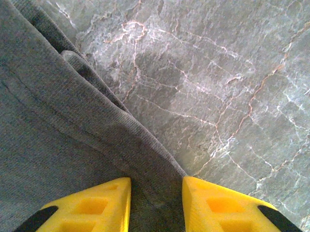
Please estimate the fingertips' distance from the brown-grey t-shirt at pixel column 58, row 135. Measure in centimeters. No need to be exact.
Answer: 5 cm
